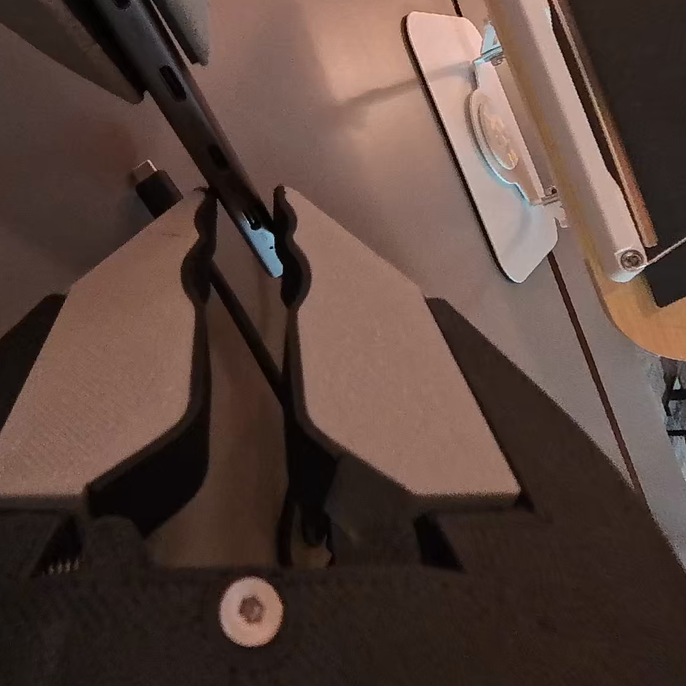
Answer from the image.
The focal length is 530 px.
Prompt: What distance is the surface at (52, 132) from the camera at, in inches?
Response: 6.0

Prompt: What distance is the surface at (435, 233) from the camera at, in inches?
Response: 14.0

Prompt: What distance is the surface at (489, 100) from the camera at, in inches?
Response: 18.2

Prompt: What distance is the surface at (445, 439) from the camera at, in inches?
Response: 3.1

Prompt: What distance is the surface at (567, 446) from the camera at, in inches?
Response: 3.2

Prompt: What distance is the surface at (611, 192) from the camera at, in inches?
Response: 12.6

